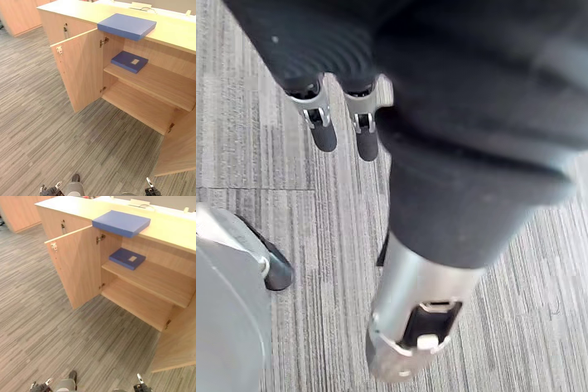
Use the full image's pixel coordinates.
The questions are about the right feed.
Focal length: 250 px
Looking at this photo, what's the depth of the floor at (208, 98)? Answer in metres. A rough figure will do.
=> 0.53 m
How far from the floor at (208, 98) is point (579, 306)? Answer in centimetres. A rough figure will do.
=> 156 cm
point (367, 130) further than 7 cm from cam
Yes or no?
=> Yes
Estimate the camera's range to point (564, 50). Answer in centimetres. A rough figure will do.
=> 5 cm
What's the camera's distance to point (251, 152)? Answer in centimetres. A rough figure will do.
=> 54 cm
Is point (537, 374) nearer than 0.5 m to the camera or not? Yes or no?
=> No
